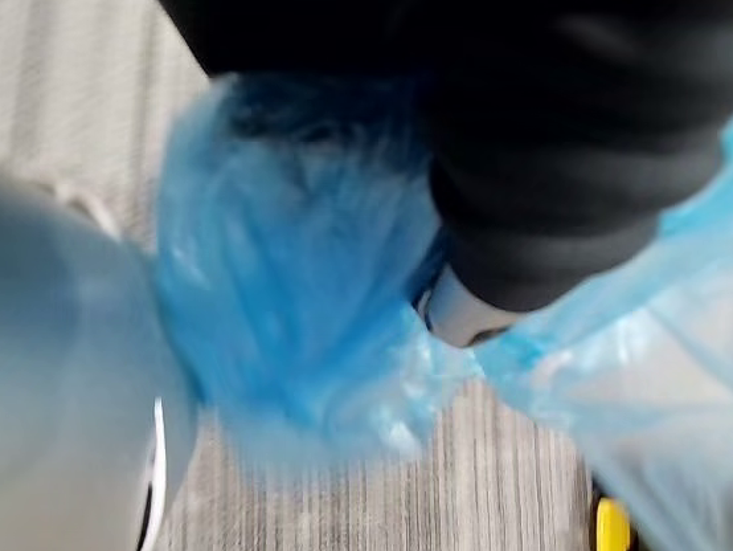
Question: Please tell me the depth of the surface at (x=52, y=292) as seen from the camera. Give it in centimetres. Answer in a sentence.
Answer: From where the picture was taken, the surface at (x=52, y=292) is about 13.4 cm away.

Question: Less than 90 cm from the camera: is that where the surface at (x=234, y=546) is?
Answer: yes

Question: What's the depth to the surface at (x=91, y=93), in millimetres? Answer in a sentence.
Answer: Seen from the camera, the surface at (x=91, y=93) lies at a depth of 515 mm.

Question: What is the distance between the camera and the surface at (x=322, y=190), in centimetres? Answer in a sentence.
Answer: Measured from the camera, the surface at (x=322, y=190) is 9.6 cm away.

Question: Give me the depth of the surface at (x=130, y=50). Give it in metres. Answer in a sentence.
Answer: Relative to the camera, the surface at (x=130, y=50) sits at a depth of 0.540 m.

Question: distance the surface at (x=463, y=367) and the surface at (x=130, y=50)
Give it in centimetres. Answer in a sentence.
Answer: Measured in 3D, the distance from the surface at (x=463, y=367) to the surface at (x=130, y=50) is 61.3 cm.

